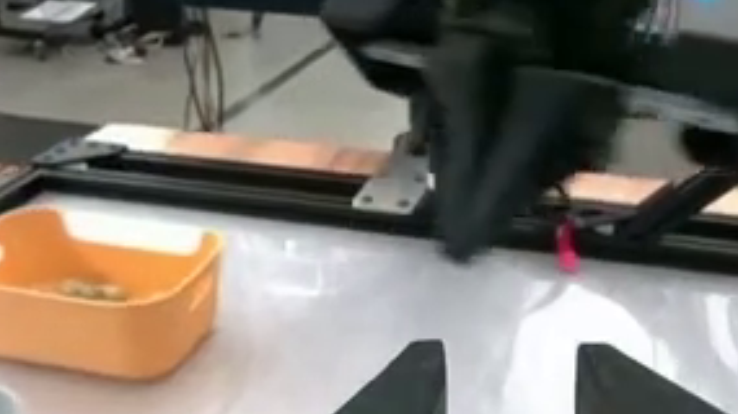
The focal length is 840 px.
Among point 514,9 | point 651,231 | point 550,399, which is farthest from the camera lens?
point 651,231

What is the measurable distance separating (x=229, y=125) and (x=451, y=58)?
303.4cm

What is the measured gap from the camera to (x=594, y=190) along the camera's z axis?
71.6cm

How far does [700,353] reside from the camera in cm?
51.1

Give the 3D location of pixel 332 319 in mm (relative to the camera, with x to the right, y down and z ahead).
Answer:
(-23, 74, 555)

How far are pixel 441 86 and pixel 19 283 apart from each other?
35.6cm

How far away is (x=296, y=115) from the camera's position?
11.117 feet

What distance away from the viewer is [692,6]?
1.166m

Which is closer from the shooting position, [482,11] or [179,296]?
[482,11]

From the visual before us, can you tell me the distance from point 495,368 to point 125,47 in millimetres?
4127

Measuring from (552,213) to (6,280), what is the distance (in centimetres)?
39.0

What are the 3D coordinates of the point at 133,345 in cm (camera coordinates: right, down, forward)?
(-13.1, 7.8, 47.9)

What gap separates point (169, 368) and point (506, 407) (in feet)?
0.646

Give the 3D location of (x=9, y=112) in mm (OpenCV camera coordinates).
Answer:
(-1427, -375, 3479)

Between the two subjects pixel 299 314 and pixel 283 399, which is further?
pixel 299 314

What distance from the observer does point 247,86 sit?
370.1 cm

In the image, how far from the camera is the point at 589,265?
61.6cm

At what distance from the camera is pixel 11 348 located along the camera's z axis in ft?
1.662

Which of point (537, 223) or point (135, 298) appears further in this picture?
point (537, 223)

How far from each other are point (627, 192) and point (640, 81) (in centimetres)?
43.1

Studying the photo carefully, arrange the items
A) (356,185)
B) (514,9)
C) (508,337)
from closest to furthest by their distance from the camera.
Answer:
(514,9) → (508,337) → (356,185)

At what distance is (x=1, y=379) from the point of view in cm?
50.2

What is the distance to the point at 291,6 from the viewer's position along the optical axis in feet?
3.305
